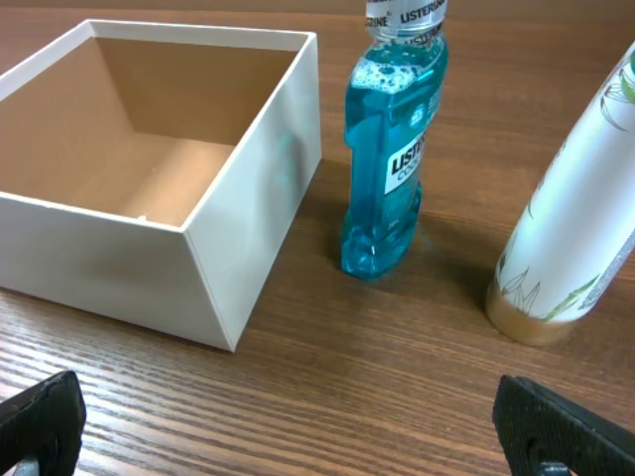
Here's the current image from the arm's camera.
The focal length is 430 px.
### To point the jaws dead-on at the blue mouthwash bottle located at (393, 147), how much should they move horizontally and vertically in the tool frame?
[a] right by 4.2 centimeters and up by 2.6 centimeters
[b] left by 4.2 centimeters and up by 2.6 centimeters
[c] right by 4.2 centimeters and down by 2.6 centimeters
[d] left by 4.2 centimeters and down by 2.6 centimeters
[a]

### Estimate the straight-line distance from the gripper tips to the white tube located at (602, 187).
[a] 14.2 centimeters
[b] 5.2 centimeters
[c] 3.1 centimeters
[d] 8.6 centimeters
[a]

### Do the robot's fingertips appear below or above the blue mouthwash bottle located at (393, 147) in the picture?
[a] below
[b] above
[a]

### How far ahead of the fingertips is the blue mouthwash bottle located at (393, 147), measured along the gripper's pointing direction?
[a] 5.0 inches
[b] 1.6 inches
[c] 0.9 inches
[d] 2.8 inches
[a]

